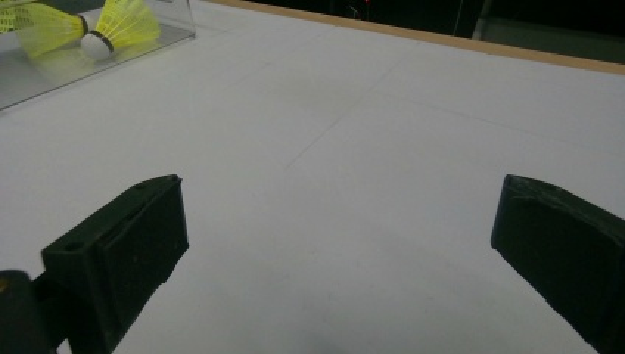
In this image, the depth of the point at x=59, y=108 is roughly 28.4cm.
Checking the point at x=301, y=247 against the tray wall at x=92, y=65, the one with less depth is the point at x=301, y=247.
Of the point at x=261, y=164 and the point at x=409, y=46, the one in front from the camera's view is the point at x=261, y=164.
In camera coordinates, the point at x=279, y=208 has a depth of 19.0cm.
